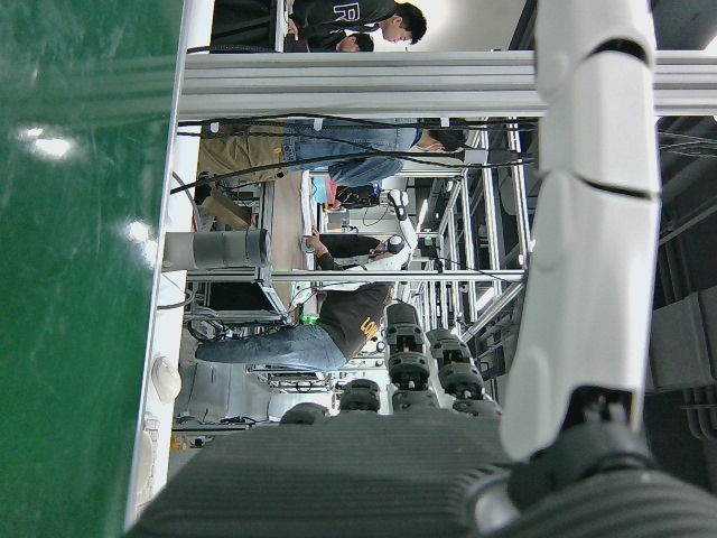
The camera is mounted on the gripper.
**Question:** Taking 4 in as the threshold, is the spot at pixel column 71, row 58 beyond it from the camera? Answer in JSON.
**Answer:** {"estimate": true}

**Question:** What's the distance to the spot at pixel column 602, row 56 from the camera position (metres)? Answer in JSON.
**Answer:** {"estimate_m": 0.085}

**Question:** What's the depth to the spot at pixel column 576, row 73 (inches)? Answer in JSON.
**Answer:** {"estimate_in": 3.4}

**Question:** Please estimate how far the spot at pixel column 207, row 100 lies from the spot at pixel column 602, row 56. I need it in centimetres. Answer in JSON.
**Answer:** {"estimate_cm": 49.5}

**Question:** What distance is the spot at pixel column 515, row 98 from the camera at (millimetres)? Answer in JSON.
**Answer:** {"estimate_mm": 522}

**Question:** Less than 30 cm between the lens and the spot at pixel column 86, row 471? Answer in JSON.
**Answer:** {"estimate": true}

